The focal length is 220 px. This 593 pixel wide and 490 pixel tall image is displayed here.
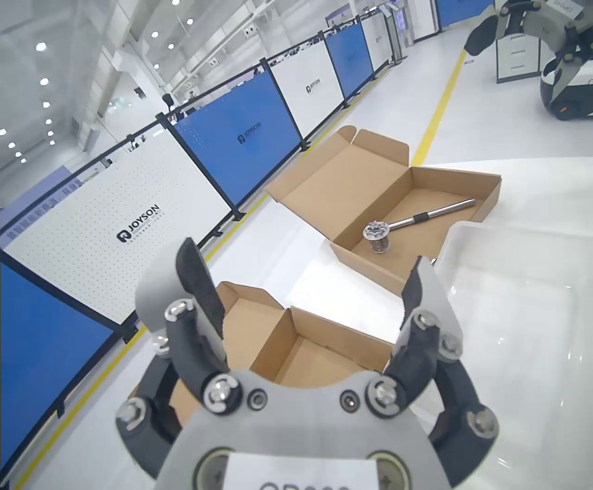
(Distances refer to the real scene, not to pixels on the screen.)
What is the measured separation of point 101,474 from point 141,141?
2157 millimetres

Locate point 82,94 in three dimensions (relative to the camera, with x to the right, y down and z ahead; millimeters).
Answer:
(-4087, -2927, 3895)

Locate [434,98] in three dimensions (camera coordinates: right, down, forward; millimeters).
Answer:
(1476, -1554, 2219)

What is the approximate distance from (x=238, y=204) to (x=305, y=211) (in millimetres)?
1912

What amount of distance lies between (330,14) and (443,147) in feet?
13.559

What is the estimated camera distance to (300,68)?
262.2 centimetres

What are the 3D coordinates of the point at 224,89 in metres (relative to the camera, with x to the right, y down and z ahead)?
(-0.710, -1.613, 2.215)

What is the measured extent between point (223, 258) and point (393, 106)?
2626mm

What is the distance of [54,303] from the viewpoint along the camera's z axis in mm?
1381

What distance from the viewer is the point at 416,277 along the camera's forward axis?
105mm

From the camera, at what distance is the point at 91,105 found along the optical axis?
4053mm

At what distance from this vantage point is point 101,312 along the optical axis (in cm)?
158.5

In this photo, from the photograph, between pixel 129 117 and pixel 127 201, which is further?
pixel 129 117

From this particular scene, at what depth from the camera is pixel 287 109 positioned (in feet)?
8.641

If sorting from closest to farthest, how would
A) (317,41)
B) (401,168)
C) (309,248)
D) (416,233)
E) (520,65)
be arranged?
1. (416,233)
2. (401,168)
3. (309,248)
4. (520,65)
5. (317,41)

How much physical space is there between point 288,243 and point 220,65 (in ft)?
17.038

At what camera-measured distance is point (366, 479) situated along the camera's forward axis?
4.5 centimetres

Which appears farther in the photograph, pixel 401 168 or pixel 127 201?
pixel 127 201

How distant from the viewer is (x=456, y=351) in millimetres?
78

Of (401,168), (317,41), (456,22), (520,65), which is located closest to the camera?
(401,168)

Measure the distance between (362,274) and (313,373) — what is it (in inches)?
8.69

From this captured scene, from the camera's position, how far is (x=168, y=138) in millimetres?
1815

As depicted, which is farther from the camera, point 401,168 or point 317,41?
point 317,41
